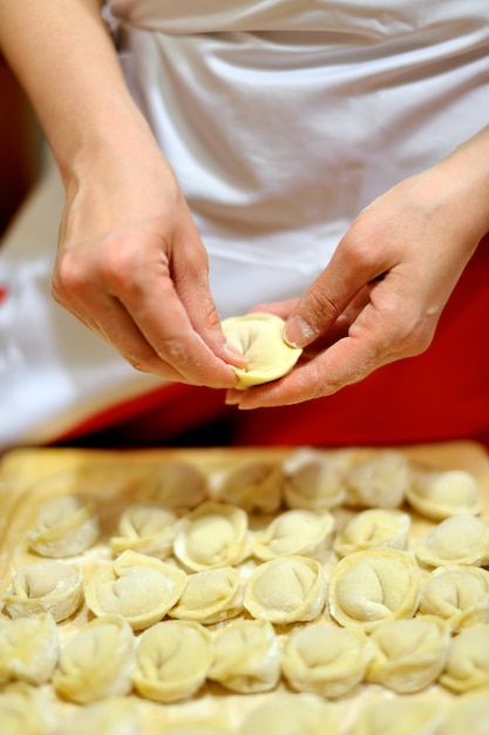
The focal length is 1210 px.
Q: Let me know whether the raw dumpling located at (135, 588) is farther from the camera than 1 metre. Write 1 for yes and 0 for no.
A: 0
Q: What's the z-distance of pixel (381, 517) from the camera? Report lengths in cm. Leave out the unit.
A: 60.3
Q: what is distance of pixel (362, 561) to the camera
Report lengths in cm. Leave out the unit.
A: 56.8
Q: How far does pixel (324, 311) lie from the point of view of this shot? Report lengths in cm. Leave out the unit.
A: 57.0
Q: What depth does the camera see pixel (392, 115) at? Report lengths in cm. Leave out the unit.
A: 62.3
